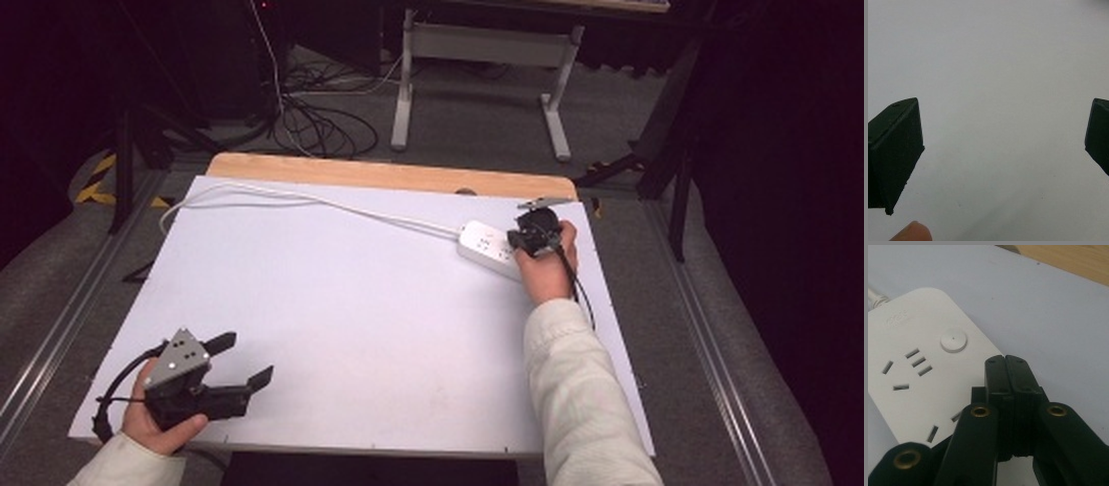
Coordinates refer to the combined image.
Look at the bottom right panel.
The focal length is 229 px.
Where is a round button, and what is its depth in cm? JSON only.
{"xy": [953, 341], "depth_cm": 12.3}
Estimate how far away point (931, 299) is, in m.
0.138
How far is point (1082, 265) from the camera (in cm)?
23.9
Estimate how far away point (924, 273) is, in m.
0.190
